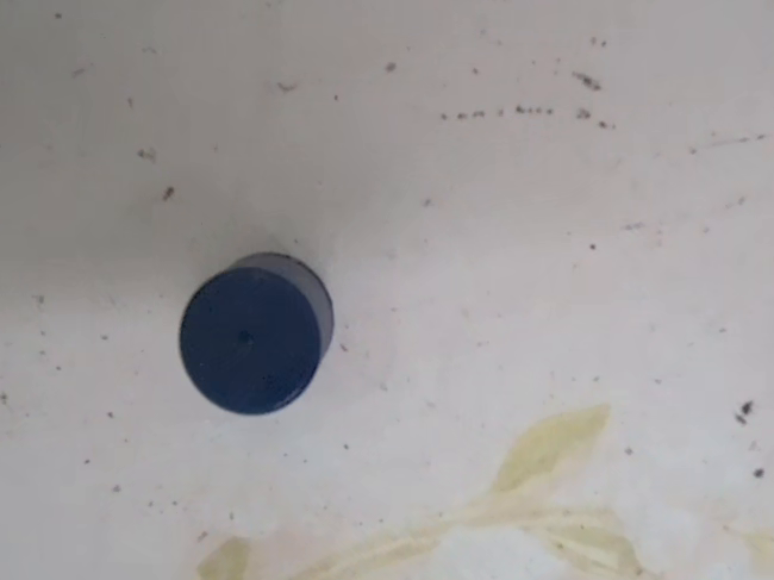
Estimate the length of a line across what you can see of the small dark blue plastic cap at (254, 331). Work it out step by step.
True size ≈ 2.4 cm
Edge pixels: (190, 300), (318, 363)
Size in pixels = √((318 − 190)² + (363 − 300)²) = 143 px
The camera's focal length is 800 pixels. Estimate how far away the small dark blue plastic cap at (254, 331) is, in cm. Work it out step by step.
Depth = focal length × true size / size in pixels = 800 × 2.4 / 143 = 13.4 cm
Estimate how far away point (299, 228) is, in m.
0.161
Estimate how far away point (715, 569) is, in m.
0.179
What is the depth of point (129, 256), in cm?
16.0
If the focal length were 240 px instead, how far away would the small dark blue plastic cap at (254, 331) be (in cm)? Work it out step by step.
Depth = focal length × true size / size in pixels = 240 × 2.4 / 143 = 4.0 cm
